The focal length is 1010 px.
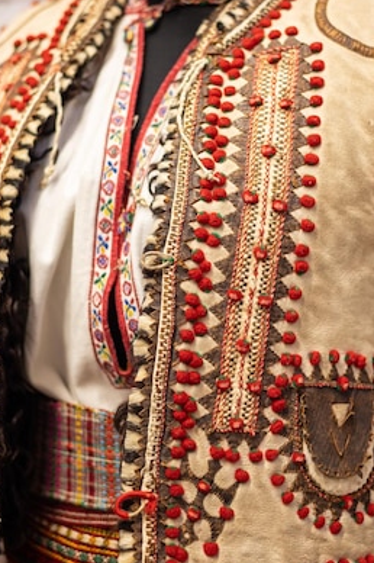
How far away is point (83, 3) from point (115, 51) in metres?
0.10

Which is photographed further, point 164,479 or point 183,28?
point 183,28

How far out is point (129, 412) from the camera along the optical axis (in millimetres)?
1035

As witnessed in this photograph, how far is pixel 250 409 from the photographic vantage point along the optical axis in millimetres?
1024

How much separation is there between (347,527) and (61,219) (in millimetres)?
458

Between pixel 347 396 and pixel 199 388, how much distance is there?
0.16 m

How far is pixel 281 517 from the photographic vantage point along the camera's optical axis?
1021mm

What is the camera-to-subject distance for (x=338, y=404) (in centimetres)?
105

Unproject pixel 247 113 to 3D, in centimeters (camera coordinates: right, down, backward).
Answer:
(6, -18, -108)

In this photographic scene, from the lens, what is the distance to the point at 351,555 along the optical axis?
3.45 feet

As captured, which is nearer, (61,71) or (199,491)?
(199,491)

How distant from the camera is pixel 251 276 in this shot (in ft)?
3.40

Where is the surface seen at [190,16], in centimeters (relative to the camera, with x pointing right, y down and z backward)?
(0, -32, -122)

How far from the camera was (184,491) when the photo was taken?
3.34ft

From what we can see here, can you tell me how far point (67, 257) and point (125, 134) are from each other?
158 millimetres

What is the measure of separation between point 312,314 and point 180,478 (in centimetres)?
21

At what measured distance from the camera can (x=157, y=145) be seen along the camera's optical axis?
1121 millimetres

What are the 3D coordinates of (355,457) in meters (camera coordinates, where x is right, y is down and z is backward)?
(0.18, 0.18, -1.06)

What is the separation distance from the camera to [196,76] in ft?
3.64

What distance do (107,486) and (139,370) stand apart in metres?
0.20

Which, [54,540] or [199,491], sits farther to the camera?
[54,540]
